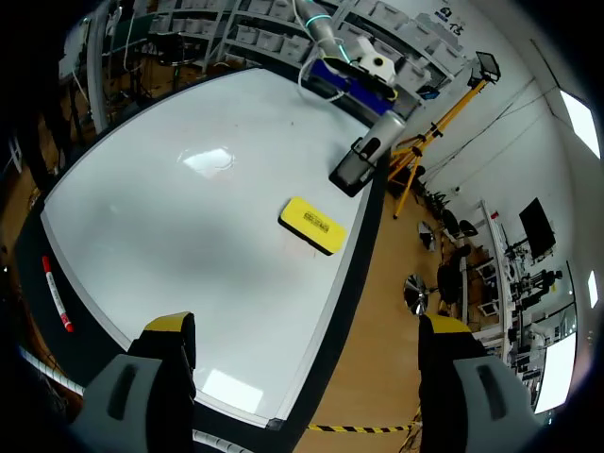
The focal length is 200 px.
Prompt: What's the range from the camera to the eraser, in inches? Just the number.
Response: 12.5

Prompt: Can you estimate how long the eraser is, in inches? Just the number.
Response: 4.5

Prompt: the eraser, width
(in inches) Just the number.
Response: 2.1

